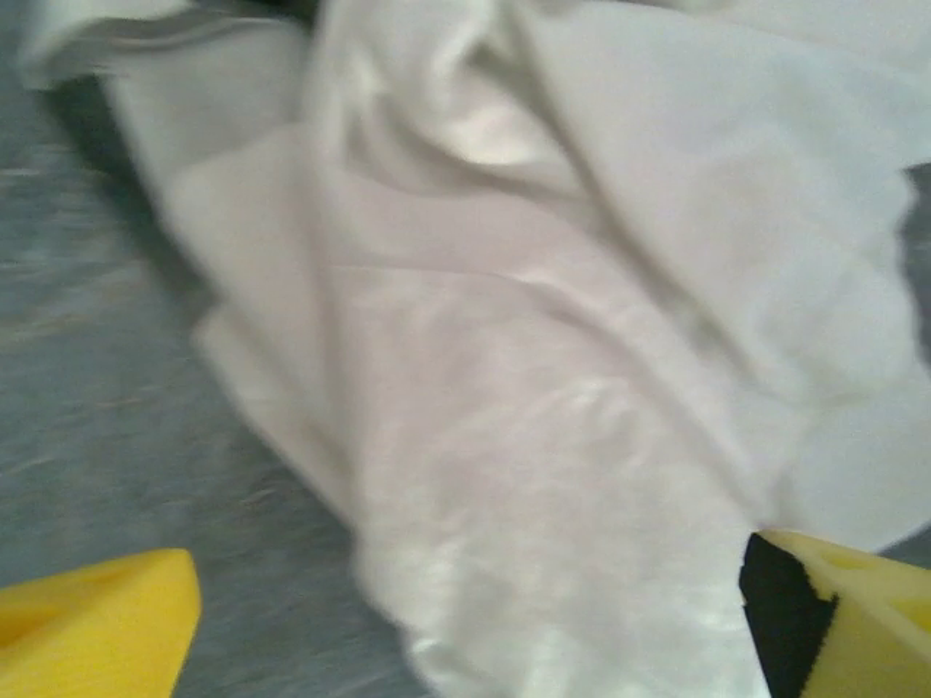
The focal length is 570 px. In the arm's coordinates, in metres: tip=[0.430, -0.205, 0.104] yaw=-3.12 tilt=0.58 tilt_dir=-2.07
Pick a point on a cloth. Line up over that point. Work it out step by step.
Cloth: pixel (560, 304)
Spot straight below the gripper: (406, 500)
Error right in the picture ~ 0.044 m
Error up in the picture ~ 0.049 m
Picture right, in the arm's axes = (cos(yaw), sin(yaw)) = (cos(-3.12), sin(-3.12)) = (-1.000, -0.022)
Picture up, in the arm's axes = (-sin(yaw), cos(yaw)) = (0.022, -1.000)
Move = error right * picture right + error up * picture up = 0.044 * (-1.000, -0.022) + 0.049 * (0.022, -1.000) = (-0.043, -0.050) m
New position = tip + move = (0.430, -0.205) + (-0.043, -0.050) = (0.387, -0.255) m
Distance to move = sqrt((-0.043)**2 + (-0.050)**2) = 0.066 m
Lined up before moving (within 0.02 m)? 0.066 >= 0.02, so no
